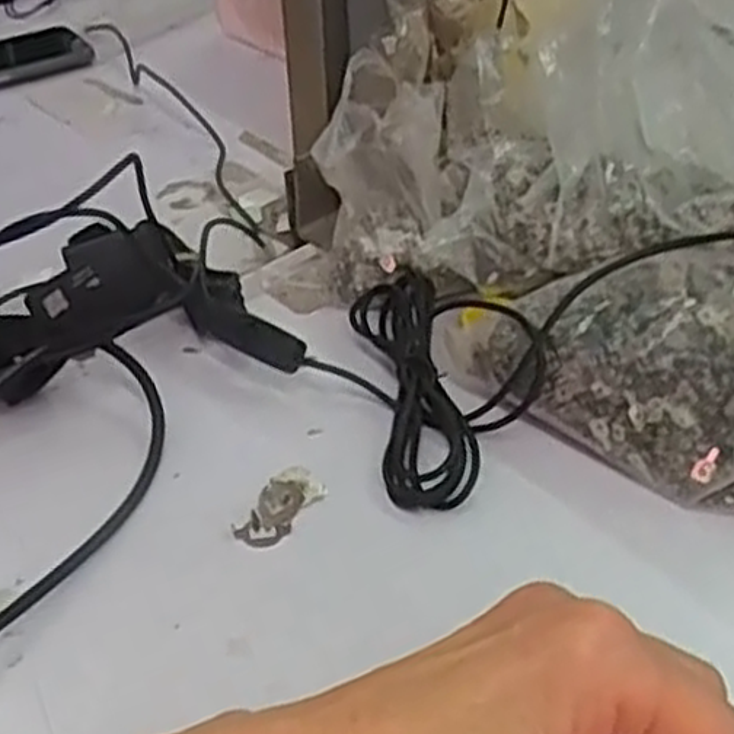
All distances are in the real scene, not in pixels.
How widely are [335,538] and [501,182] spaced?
19.0cm

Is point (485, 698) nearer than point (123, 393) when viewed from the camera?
Yes

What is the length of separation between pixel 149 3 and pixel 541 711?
783 millimetres

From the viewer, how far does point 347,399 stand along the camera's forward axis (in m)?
0.456

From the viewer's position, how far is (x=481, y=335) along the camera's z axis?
44.3 centimetres

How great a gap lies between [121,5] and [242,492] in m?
0.596

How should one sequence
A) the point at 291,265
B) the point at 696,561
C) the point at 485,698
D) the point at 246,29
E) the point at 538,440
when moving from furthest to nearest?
the point at 246,29 > the point at 291,265 > the point at 538,440 > the point at 696,561 > the point at 485,698

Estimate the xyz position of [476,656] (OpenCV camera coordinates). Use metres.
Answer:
(0.025, 0.067, 0.234)

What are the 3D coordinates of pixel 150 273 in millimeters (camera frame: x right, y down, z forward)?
(-104, -44, 491)

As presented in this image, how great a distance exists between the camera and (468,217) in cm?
47.1

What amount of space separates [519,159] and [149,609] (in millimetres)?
266

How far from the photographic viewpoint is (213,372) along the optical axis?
484 millimetres

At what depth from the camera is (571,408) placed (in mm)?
417

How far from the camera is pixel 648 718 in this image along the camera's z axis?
9.01 inches

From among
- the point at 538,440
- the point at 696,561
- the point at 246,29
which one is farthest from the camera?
the point at 246,29

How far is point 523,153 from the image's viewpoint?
48.7cm

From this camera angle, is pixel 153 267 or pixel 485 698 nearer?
pixel 485 698

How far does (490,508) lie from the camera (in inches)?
15.68

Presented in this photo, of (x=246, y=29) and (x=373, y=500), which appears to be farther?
(x=246, y=29)

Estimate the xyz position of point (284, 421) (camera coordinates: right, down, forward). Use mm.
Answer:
(-37, 25, 450)

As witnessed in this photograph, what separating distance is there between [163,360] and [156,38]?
1.539 ft

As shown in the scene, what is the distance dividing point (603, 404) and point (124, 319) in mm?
227

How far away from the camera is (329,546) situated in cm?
38.4
